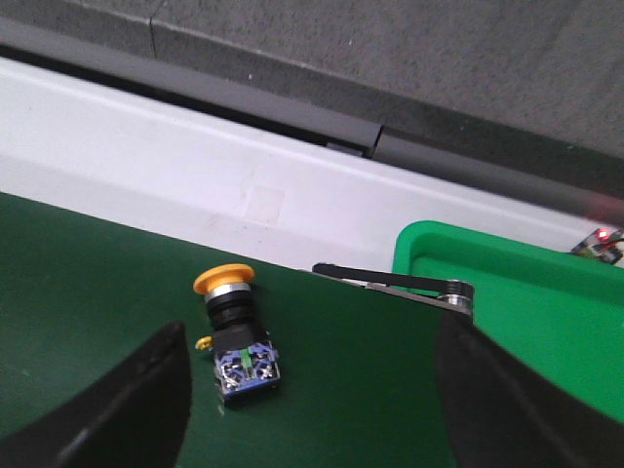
sideways offset the green tray near [551, 306] vs gripper
I need it in cm.

About 20.9 cm right.

